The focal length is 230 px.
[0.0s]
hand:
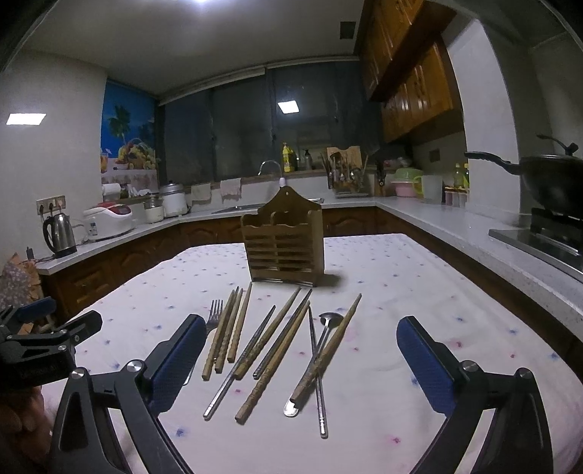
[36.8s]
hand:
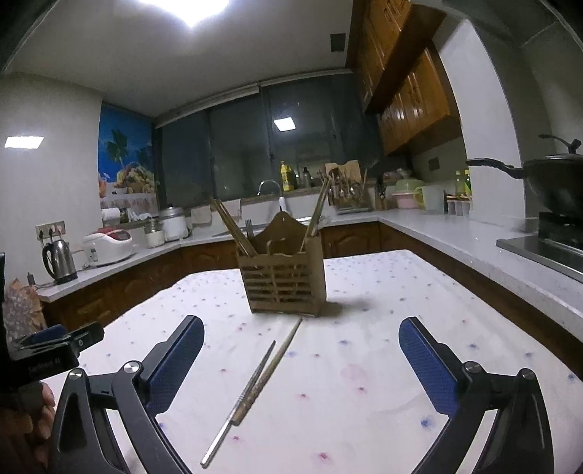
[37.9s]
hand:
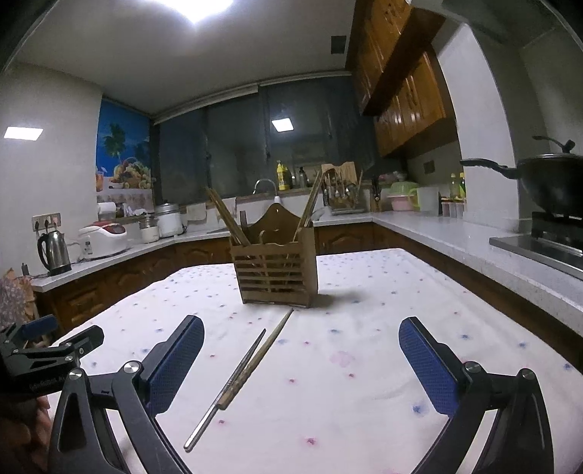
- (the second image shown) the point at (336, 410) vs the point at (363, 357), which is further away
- The point at (363, 357), it's more distant.
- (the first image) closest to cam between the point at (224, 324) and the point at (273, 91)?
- The closer one is the point at (224, 324).
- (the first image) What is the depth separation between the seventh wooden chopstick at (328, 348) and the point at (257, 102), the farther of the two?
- That's about 1.83 m.
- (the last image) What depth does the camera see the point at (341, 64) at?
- 1.79 m, roughly.
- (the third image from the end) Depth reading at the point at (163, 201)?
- Its depth is about 1.79 m.
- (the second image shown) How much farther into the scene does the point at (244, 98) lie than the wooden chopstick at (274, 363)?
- About 1.85 m further away.
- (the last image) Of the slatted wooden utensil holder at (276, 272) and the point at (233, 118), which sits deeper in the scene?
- The point at (233, 118) is deeper.
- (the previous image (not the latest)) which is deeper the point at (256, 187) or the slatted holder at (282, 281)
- Looks like the point at (256, 187).
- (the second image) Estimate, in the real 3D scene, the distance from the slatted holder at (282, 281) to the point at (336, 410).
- 0.25 m or so.
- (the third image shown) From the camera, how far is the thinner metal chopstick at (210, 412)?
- Maybe 0.17 m.
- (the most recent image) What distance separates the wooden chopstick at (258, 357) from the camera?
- I'd say 0.26 m.
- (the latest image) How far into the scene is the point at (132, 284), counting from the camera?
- Depth: 1.14 m.
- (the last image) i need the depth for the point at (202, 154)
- It's 2.25 m away.
